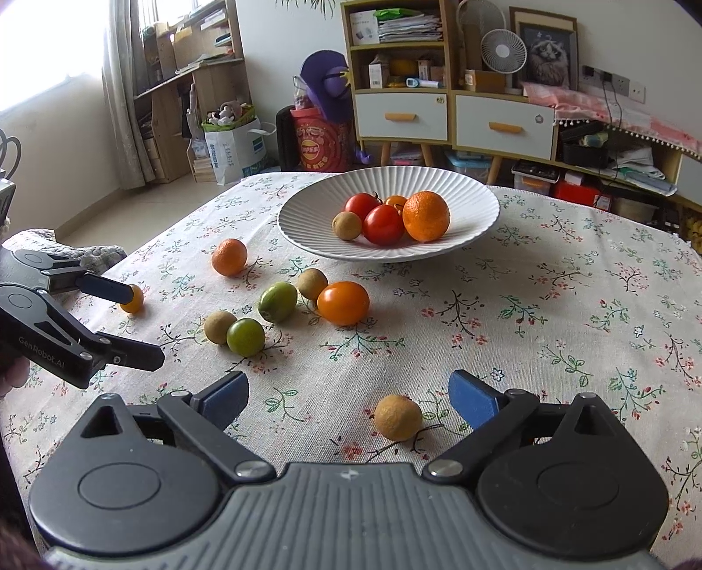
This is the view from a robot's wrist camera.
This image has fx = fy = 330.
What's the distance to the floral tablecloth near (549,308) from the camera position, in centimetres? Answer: Maybe 22.3 cm.
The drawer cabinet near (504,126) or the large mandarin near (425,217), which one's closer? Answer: It's the large mandarin.
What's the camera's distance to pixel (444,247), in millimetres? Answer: 224 mm, roughly.
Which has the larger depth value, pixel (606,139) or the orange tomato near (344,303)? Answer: Pixel (606,139) is deeper.
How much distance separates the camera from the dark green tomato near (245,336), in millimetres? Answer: Maybe 213 mm.
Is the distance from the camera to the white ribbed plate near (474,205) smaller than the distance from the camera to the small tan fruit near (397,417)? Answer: no
